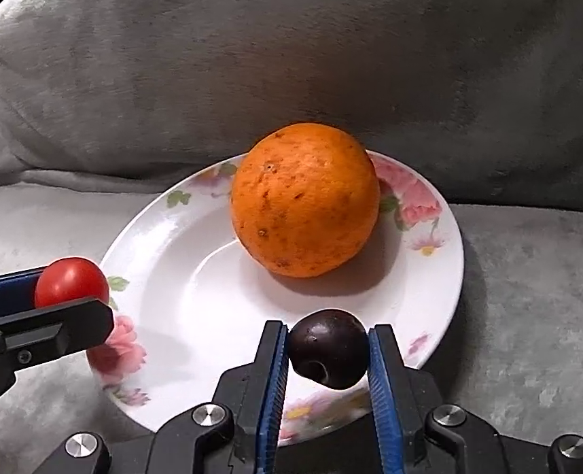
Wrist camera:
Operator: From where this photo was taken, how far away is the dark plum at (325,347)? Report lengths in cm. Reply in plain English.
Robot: The dark plum at (325,347) has a depth from the camera of 11.2cm.
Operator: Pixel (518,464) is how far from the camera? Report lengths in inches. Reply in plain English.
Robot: In this image, the depth of pixel (518,464) is roughly 2.5in.
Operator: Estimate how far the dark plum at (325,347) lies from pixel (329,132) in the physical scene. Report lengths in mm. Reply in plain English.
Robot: Taking depth into account, pixel (329,132) and the dark plum at (325,347) are 106mm apart.
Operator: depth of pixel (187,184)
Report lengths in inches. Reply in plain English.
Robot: Pixel (187,184) is at a depth of 9.8in.
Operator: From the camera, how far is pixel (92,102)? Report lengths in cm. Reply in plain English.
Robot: The depth of pixel (92,102) is 26.3cm.
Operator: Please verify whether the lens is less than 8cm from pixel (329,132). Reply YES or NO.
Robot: NO.
